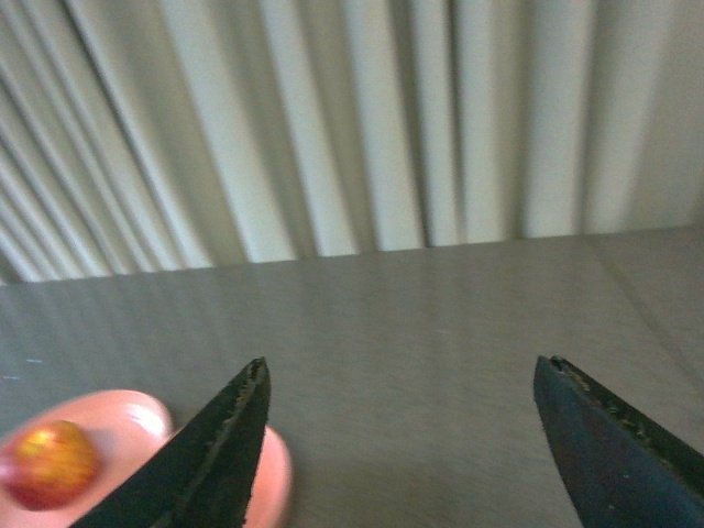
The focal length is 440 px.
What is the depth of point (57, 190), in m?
0.711
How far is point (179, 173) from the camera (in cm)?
68.3
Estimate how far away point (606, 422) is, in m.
0.075
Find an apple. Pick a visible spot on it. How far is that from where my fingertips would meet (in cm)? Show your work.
Where the fingertips would meet: at (386, 367), depth ~ 10.0 cm
Apple: at (50, 463), depth ~ 38.8 cm
Forward = object depth - fingertip depth = 38.8 - 10.0 = 28.8 cm
Right of the fingertips ~ -27.9 cm
Down from the fingertips ~ 15.2 cm
Distance = sqrt(forward**2 + right**2 + down**2) = sqrt(28.8**2 + (-27.9)**2 + 15.2**2) = 42.9 cm
